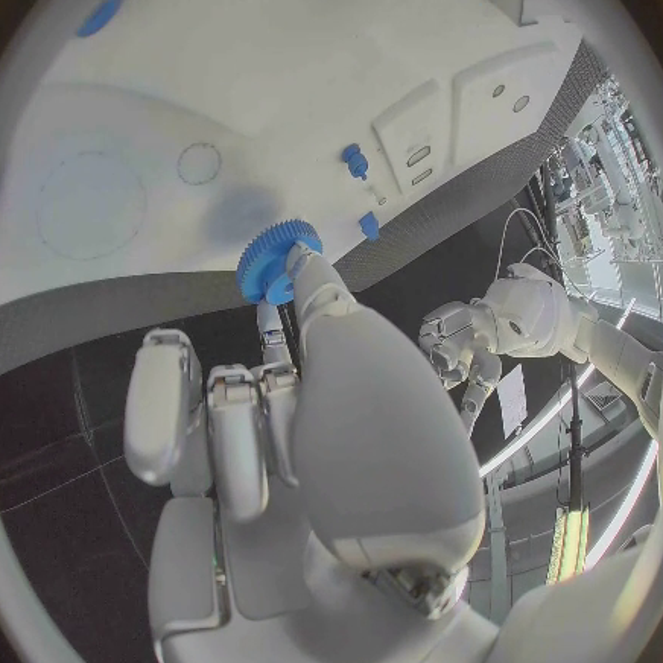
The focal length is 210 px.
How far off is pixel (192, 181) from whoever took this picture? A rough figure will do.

Around 9cm.

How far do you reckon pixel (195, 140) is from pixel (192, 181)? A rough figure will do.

Around 2cm.

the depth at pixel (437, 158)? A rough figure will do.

Around 16cm.

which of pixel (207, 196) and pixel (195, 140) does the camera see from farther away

Pixel (207, 196).

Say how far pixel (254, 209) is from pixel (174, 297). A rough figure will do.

Around 11cm.

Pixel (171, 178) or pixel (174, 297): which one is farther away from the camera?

Pixel (174, 297).

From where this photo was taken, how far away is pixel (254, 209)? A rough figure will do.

Around 13cm.

